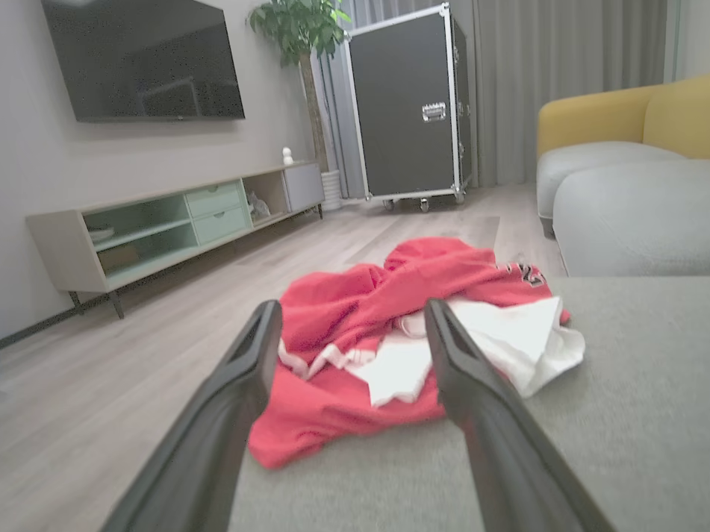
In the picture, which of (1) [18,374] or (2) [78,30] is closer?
(1) [18,374]

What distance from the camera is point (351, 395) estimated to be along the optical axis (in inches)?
11.01

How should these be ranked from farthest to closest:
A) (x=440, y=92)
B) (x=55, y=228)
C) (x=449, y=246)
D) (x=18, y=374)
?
(x=440, y=92), (x=55, y=228), (x=18, y=374), (x=449, y=246)

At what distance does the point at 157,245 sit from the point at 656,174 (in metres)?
2.256

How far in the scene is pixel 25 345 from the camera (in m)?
1.487

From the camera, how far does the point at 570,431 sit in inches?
9.05

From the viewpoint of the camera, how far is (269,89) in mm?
3088

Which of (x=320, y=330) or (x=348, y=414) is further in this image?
(x=320, y=330)

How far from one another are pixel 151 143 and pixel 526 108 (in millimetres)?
3044

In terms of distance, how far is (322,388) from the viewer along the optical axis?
11.87 inches

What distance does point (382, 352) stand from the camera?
301 mm

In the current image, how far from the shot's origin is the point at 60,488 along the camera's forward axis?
0.716 meters

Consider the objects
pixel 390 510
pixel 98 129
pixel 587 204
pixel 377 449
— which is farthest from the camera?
pixel 98 129

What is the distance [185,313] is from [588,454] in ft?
5.304

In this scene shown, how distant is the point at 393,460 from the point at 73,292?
202.0 cm

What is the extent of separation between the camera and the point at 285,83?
330.7 cm

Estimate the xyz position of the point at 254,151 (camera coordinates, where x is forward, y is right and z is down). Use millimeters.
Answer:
(2917, -798, -905)

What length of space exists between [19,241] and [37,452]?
3.729 ft

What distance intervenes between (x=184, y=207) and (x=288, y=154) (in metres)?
1.362

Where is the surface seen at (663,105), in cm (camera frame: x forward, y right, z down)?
(200.5, 171.0, -89.3)

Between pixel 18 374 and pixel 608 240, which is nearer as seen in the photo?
pixel 608 240

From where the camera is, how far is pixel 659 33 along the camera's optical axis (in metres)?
2.826

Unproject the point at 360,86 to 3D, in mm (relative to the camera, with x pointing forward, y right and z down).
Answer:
(2644, 37, -1277)
